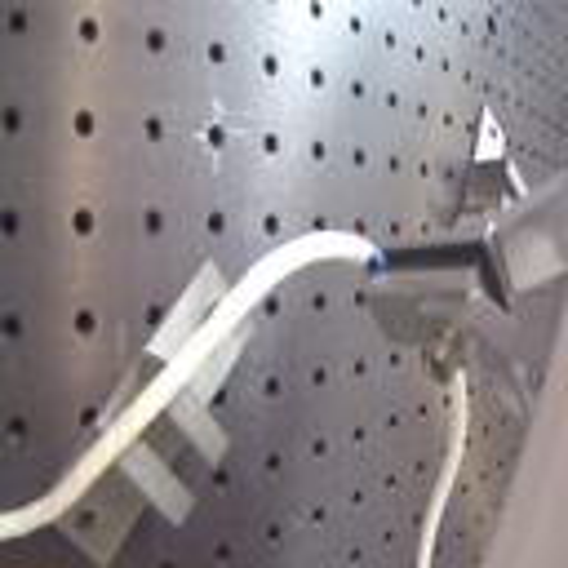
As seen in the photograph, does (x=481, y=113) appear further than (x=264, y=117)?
Yes

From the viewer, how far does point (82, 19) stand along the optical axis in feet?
0.451

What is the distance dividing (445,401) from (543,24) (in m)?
0.276

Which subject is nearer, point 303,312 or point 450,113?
point 303,312

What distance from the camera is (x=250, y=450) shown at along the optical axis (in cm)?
18.4

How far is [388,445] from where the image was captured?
0.233 meters

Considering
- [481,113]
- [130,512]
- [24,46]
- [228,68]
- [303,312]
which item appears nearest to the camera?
[24,46]

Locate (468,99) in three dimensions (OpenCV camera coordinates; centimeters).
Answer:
(11.3, -8.9, 27.0)

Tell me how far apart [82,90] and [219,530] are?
134 mm

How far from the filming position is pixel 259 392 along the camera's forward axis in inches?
7.29

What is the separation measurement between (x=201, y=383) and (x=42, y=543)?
0.072 m

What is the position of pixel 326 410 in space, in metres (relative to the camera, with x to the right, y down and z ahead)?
(0.017, 0.041, 0.206)

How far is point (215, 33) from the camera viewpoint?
168 millimetres

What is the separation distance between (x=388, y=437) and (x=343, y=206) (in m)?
0.093

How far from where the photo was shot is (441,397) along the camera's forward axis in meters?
0.260

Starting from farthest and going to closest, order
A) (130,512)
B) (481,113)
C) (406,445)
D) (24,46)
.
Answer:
(481,113), (406,445), (130,512), (24,46)

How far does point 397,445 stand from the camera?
0.237m

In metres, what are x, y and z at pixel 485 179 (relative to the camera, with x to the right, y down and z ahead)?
(0.118, -0.048, 0.260)

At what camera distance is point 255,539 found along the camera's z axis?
186 millimetres

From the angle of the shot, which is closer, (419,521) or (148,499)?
(148,499)

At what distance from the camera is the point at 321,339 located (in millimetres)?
204

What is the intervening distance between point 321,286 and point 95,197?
10.0cm

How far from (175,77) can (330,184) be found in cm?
7.8
